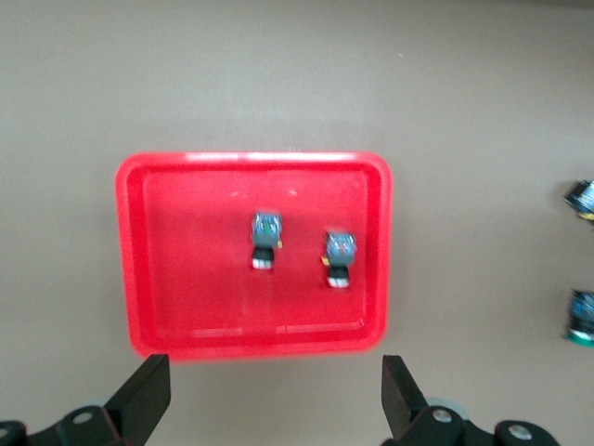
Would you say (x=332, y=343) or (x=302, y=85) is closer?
(x=302, y=85)

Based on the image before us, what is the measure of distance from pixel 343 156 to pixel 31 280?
1.392 feet

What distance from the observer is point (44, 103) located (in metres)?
0.420

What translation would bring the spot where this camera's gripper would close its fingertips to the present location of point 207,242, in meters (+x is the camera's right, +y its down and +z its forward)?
(-0.109, -0.043, 0.302)

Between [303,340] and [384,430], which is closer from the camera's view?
[303,340]

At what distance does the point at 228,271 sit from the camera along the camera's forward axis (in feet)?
1.563

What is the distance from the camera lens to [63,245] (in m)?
0.450

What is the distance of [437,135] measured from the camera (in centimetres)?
47.5

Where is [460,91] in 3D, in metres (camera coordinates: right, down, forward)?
(0.211, -0.178, 0.468)

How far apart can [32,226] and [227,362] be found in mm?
305

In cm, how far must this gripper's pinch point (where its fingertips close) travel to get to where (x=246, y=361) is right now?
36.5

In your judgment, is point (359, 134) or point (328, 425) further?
point (328, 425)

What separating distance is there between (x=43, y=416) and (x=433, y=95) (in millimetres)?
676

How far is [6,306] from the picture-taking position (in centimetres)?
45.5

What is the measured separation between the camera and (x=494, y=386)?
54.9 cm

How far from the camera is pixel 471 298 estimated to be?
521 millimetres

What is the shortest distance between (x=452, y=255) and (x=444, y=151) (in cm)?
14.4

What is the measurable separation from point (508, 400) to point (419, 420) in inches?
22.72

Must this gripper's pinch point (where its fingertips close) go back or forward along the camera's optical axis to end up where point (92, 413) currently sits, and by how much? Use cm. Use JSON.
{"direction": "back", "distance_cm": 5.9}

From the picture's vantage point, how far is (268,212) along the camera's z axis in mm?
468

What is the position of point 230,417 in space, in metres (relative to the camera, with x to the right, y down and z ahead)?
(-0.099, 0.273, 0.513)

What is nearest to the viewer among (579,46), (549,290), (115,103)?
(115,103)

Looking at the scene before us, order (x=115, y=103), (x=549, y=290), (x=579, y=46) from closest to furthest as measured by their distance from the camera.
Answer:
(x=115, y=103)
(x=579, y=46)
(x=549, y=290)

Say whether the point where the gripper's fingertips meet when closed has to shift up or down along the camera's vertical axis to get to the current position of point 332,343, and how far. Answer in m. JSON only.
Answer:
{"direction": "down", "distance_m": 0.095}

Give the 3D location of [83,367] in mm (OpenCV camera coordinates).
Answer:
(-290, 188, 478)

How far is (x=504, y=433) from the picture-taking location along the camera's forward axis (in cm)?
9.6

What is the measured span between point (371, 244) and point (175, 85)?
1.036 feet
